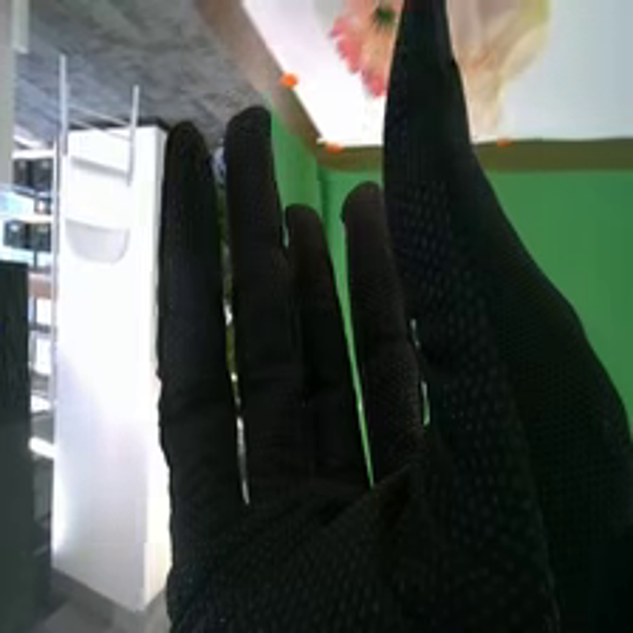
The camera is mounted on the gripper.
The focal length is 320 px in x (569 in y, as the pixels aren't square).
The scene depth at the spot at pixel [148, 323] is 247.3 cm.
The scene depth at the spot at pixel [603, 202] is 32.7 cm.
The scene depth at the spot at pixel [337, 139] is 30.2 cm.
